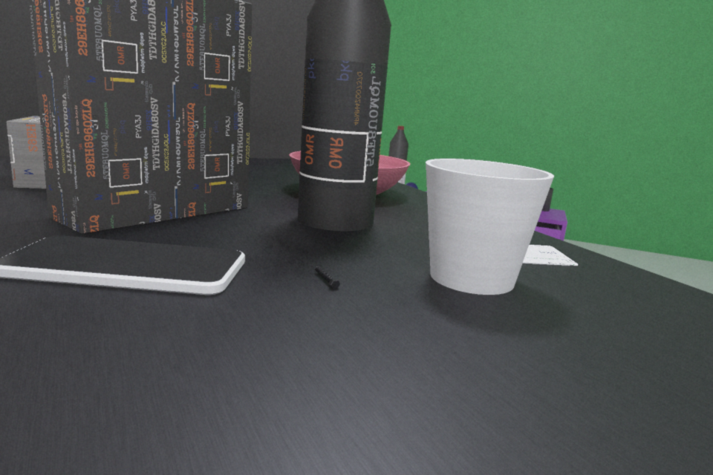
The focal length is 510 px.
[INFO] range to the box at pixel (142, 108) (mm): 423
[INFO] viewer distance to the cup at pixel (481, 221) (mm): 328
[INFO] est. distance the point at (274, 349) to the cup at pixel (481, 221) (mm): 156
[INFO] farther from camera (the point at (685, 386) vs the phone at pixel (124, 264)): phone at pixel (124, 264)
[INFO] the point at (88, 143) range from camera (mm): 396
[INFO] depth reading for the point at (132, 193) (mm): 433
